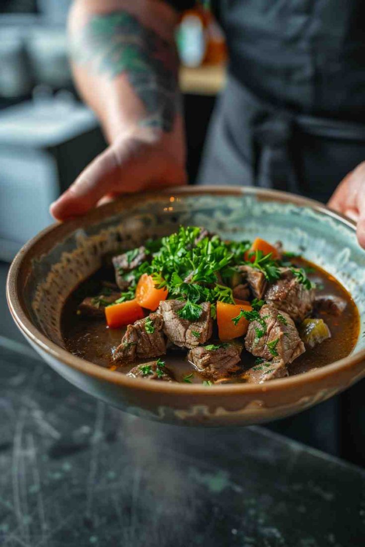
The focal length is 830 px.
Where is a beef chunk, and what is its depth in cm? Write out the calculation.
Position in the image: (274, 336)
Endpoints: (253, 320), (298, 356)
Span in pixels = sqrt((298 - 253)^2 + (356 - 320)^2) = 58 px
True span: about 3.7 cm
Depth = focal length * true span / span in pixels = 830 * 3.7 / 58 = 52.9 cm
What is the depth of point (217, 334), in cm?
55.5
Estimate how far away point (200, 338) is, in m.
0.540
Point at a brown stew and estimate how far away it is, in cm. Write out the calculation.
Position in the image: (184, 369)
Endpoints: (65, 338), (357, 323)
Span in pixels = sqrt((357 - 65)^2 + (338 - 323)^2) = 292 px
True span: about 19.5 cm
Depth = focal length * true span / span in pixels = 830 * 19.5 / 292 = 55.4 cm
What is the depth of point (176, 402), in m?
0.463
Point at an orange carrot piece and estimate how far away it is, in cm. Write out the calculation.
Position in the image: (123, 313)
Endpoints: (106, 319), (141, 308)
Span in pixels = sqrt((141 - 106)^2 + (319 - 308)^2) = 37 px
True span: about 2.5 cm
Depth = focal length * true span / span in pixels = 830 * 2.5 / 37 = 56.1 cm
